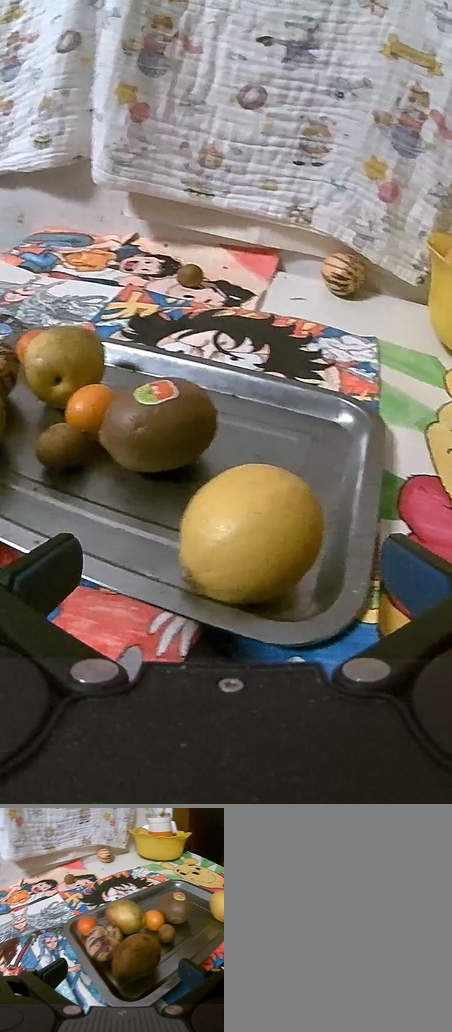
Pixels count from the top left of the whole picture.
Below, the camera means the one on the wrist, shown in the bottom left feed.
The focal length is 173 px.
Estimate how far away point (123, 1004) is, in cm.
17.1
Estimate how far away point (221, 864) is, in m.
0.733
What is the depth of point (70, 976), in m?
0.219
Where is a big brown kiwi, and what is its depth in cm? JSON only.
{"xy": [136, 958], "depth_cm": 18.5}
